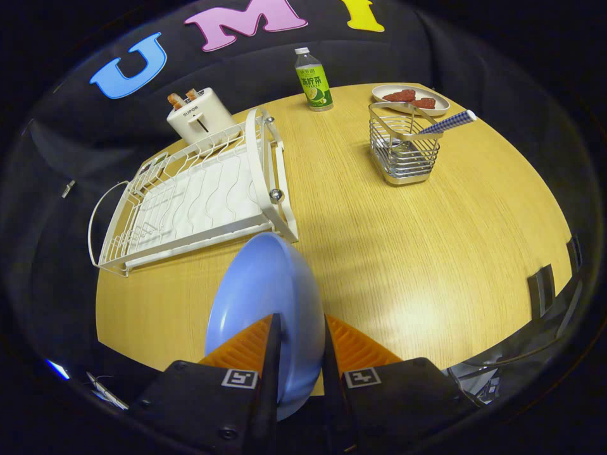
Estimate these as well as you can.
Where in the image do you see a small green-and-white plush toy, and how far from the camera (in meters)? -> small green-and-white plush toy not found
How far is pixel <171, 213> from where the picture was taken in meters? -> 0.361 m
Which is the more distant of pixel <396, 200> and pixel <263, 93>? -> pixel <263, 93>
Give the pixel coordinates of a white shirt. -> no white shirt visible
Can you see a dish rack? Return a boolean. -> true
Pixel <417, 179> and the table at <428, 252>: distance in meters? -> 0.121 m
